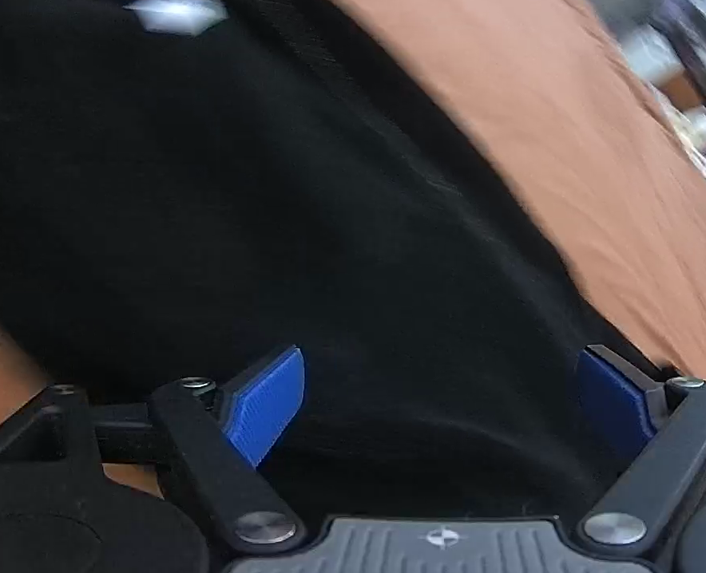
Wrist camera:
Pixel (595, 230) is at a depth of 21 inches.
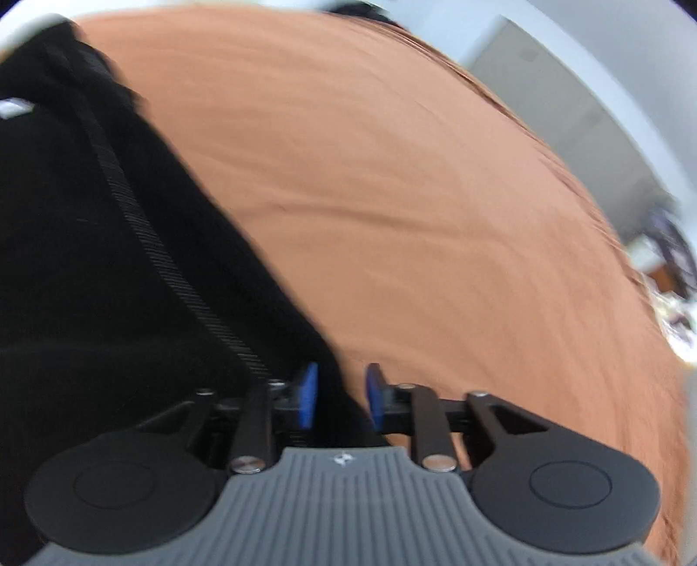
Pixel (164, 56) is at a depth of 11 inches.
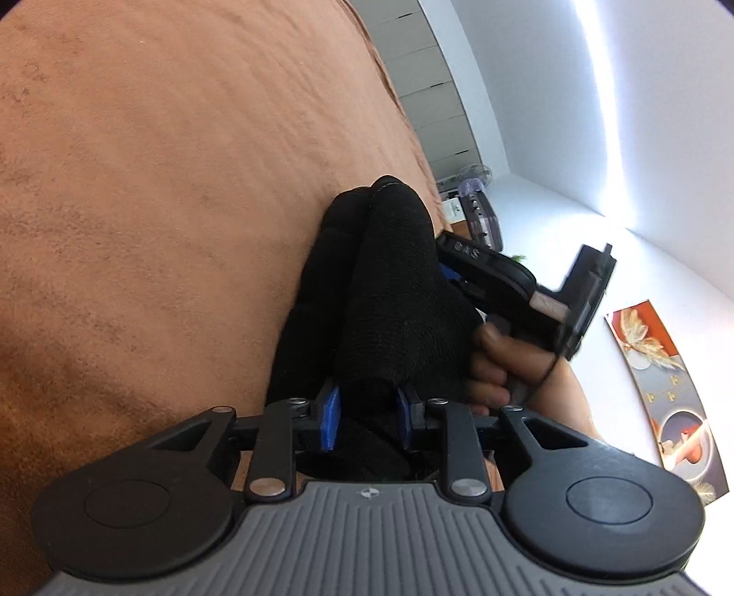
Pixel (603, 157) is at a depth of 78 inches.
